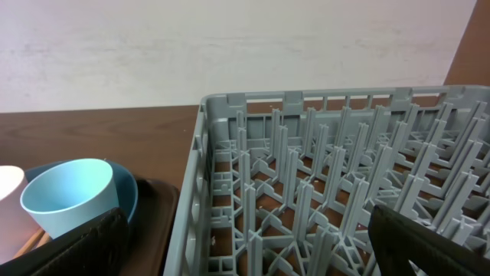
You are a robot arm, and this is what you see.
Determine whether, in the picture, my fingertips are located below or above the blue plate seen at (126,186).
below
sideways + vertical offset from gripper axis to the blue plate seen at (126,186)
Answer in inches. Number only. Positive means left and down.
(+5.6, +4.3)
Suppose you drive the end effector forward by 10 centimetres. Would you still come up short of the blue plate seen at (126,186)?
yes
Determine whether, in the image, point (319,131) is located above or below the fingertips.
above
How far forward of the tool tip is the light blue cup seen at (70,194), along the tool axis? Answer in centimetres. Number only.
14.6
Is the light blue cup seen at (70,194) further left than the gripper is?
yes
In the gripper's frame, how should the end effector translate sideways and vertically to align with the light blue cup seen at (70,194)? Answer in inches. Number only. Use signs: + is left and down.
(+7.4, +3.9)
